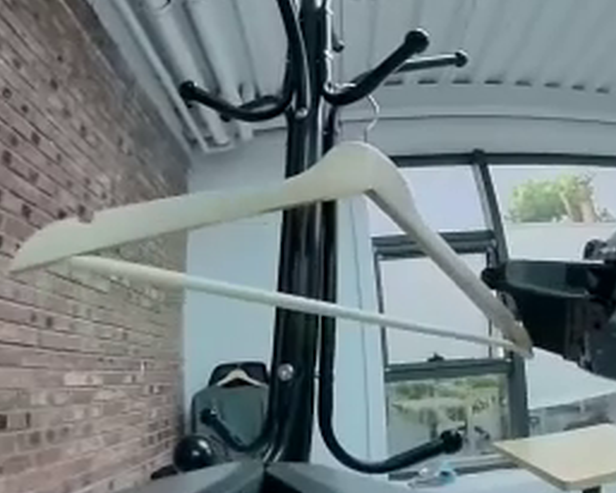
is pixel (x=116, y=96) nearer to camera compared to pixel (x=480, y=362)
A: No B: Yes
B
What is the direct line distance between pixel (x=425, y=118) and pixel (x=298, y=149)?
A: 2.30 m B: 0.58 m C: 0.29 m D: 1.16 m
A
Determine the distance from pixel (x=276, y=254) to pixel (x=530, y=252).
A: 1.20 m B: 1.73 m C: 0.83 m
B
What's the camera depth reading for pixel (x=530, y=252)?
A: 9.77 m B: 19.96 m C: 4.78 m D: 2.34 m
D
